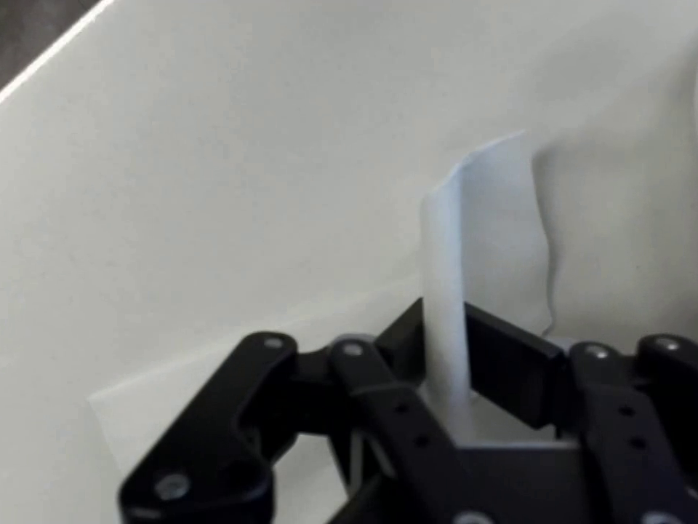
<question>camera-to-spot at (161,53) minus camera-to-spot at (243,498), in m? Number only.</question>
<answer>0.099</answer>
<question>dist the spot at (5,134) to the spot at (161,53), in m? Number only.</question>
<answer>0.063</answer>
<question>is the spot at (366,33) further away than 0.4 meters from cam</question>
<answer>No</answer>
<question>I'd like the distance from the camera to the spot at (5,134). Measure in m. Number only.</question>
<answer>0.185</answer>
<question>What's the depth of the spot at (554,321) in this frame, in m? Number only.</question>
<answer>0.195</answer>
<question>distance the spot at (554,321) and the spot at (366,33)
Measure in m. Number only.</question>
<answer>0.121</answer>
<question>Tell me how far into the scene the spot at (690,214) sits, measured from the camera. Measure in m. Number only.</question>
<answer>0.189</answer>
<question>depth from camera for the spot at (569,279)
Measure in m. Number only.</question>
<answer>0.192</answer>
